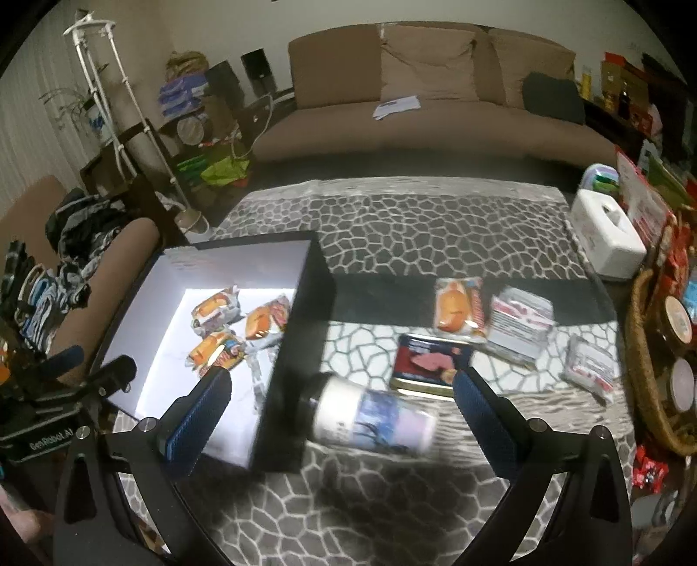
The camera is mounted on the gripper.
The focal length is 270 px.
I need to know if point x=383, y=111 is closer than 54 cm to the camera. No.
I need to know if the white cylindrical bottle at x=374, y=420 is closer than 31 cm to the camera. Yes.
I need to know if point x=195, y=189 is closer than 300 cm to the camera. Yes.
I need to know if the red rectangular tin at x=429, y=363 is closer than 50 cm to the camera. Yes.
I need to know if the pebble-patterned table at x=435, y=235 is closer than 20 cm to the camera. No.
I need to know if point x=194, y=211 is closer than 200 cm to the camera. Yes.
